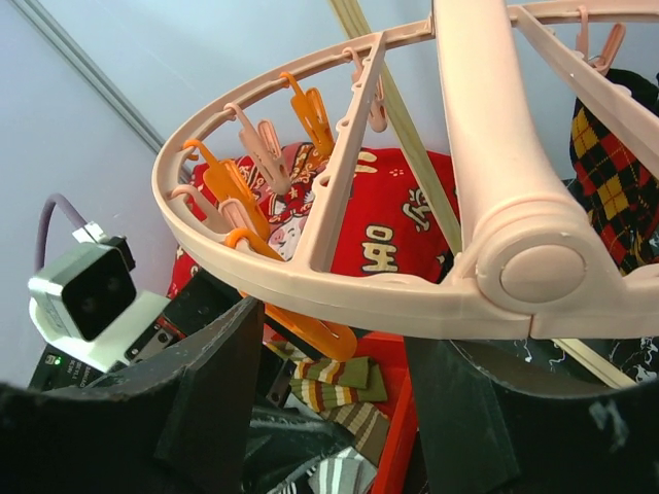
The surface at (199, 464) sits 83 millimetres from the camera.
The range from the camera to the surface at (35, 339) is 744 millimetres.
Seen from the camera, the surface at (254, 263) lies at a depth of 119 millimetres.
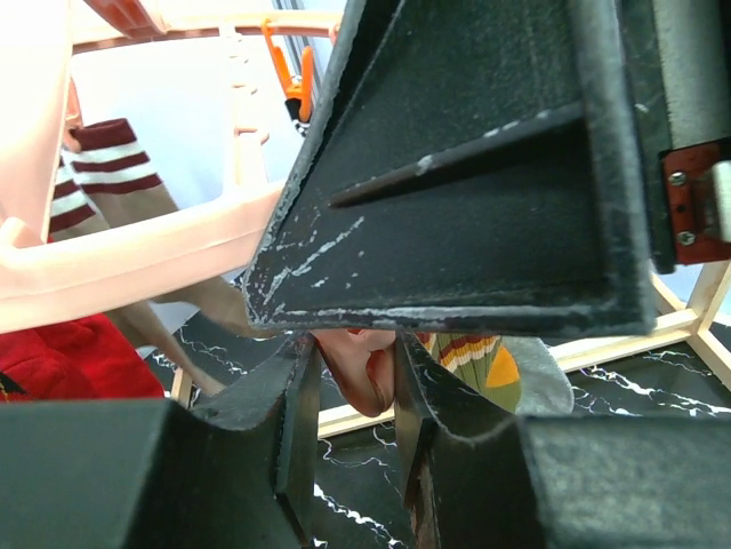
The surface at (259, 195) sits 112 millimetres from the camera.
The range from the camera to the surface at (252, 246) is 115 millimetres.
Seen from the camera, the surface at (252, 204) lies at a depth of 112 millimetres.
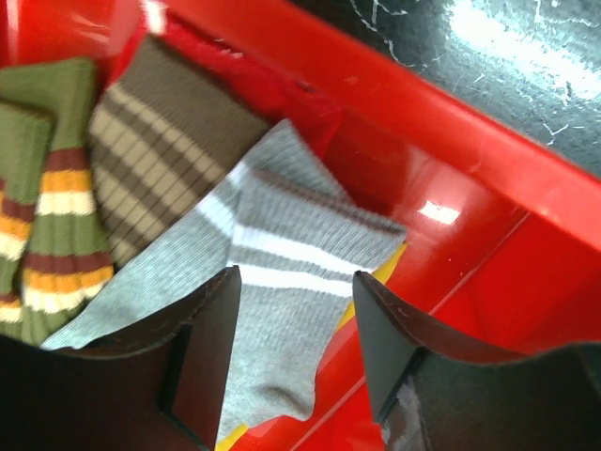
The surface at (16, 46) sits 178 millimetres from the camera.
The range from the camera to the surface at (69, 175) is 159 millimetres.
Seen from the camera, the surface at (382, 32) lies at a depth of 144 millimetres.
